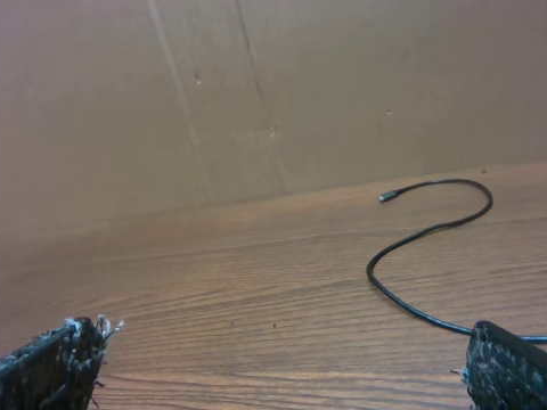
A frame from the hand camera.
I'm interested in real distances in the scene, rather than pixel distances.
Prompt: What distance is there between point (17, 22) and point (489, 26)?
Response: 0.744 m

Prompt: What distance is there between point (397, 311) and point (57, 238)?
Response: 0.694 m

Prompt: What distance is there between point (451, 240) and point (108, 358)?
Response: 0.397 m

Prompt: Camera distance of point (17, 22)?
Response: 0.637 m

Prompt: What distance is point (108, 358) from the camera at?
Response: 0.393 m

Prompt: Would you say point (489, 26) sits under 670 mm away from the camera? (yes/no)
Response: Yes

